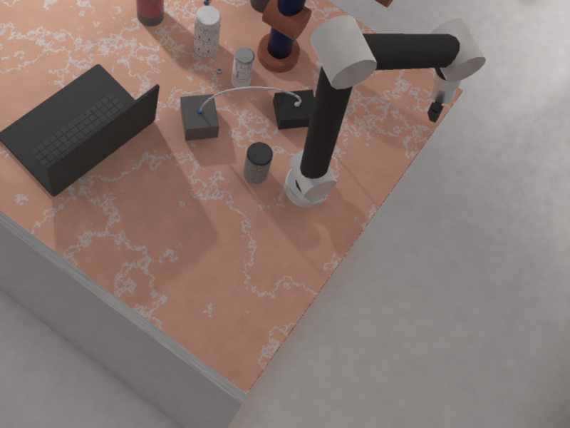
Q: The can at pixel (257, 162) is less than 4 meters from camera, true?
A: yes
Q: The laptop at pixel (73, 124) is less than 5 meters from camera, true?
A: yes
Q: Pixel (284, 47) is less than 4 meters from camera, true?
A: yes
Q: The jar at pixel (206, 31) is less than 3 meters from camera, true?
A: yes
